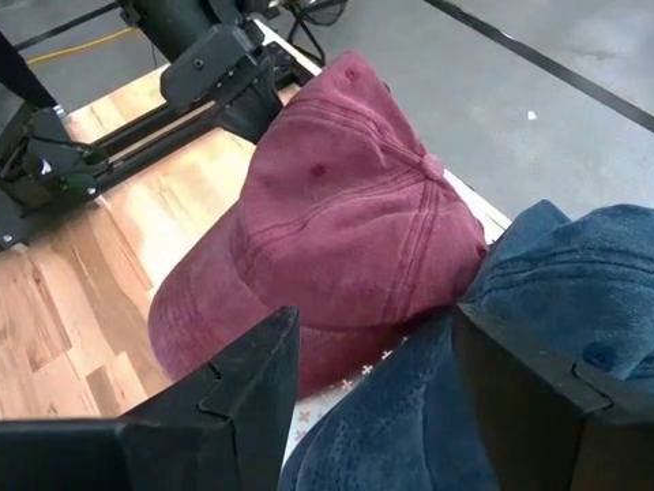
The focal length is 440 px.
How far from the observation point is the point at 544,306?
0.491 feet

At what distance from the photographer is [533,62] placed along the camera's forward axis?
1.824 m

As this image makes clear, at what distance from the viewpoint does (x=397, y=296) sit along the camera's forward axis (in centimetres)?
22.0

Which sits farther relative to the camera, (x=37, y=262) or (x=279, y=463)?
(x=37, y=262)

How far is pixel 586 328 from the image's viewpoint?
140 mm

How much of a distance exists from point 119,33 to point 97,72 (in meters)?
0.295

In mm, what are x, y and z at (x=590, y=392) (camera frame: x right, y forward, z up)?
(38, 62, -21)

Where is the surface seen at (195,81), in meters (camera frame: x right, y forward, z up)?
(-0.079, 0.271, 0.100)

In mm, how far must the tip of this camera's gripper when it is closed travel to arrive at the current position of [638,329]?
87

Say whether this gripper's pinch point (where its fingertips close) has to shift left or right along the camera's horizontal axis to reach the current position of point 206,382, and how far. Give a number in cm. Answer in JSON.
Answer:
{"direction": "left", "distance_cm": 3.3}

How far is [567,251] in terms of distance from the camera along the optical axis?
15.1 cm

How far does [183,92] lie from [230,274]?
11.5 cm

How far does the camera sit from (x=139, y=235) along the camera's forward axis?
1.743 feet

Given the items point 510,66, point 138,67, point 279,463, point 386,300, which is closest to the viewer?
point 279,463

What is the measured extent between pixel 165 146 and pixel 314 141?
15.64 inches

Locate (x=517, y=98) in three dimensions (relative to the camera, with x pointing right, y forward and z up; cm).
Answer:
(75.6, 172.9, 58.2)

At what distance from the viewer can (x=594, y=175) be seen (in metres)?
1.497

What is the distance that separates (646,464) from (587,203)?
1636mm

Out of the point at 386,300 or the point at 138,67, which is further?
the point at 138,67

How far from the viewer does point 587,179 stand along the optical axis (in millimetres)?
1491

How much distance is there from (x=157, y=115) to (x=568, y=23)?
201.1 cm

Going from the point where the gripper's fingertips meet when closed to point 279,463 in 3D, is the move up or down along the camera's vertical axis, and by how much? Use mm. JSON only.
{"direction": "down", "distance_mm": 23}

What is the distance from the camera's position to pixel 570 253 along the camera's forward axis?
0.494ft

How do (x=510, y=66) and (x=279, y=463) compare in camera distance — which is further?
(x=510, y=66)

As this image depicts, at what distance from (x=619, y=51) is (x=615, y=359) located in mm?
2177

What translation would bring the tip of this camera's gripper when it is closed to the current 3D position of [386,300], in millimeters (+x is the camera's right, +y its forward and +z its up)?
(16, 113, -9)

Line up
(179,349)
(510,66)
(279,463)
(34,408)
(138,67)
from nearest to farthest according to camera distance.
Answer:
(279,463), (179,349), (34,408), (510,66), (138,67)
